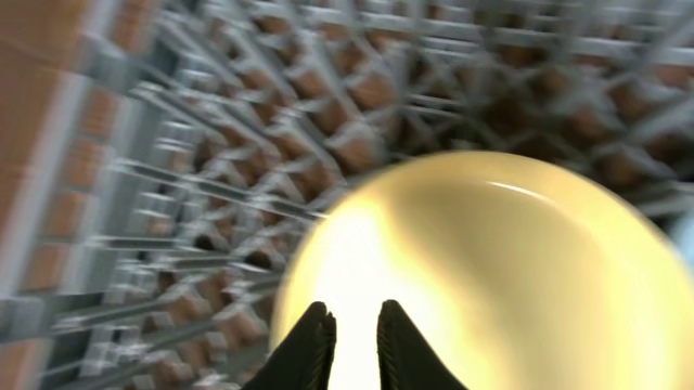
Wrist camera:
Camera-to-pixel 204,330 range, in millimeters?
288mm

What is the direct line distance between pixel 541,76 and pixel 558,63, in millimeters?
16mm

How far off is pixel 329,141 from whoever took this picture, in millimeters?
292mm

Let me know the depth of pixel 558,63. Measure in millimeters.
264mm

